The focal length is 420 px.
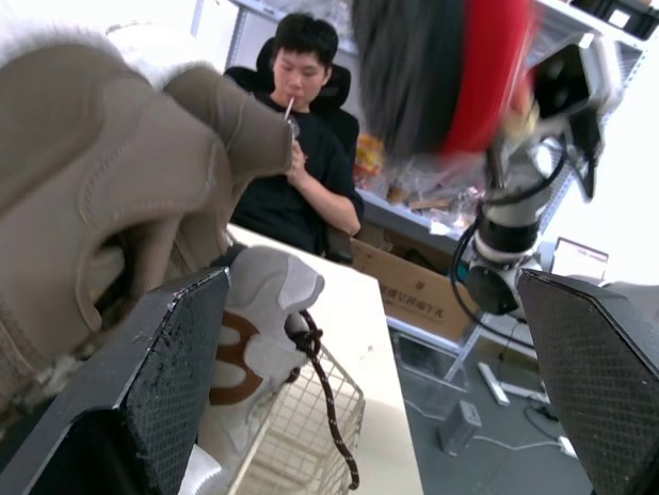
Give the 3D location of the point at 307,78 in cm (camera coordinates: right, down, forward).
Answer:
(-6.1, -47.6, 118.7)

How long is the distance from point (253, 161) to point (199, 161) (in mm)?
86

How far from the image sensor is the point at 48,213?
0.118 m

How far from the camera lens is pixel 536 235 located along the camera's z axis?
413 mm

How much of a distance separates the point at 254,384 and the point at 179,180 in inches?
6.06

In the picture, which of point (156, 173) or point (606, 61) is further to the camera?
point (606, 61)

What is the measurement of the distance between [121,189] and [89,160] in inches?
0.44

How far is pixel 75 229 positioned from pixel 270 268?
127 millimetres

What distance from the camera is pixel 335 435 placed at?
26.8 cm

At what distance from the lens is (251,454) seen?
9.39 inches

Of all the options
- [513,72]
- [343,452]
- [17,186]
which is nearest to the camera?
[17,186]

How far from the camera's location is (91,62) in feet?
0.405

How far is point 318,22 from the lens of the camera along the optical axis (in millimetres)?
1122

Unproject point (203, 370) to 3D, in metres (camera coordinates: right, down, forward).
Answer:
(-0.026, 0.025, 0.086)

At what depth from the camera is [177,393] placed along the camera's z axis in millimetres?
72

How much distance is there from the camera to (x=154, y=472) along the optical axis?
0.065 metres

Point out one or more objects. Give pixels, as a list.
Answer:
- seated person (301,155)

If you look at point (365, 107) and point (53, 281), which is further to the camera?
point (365, 107)
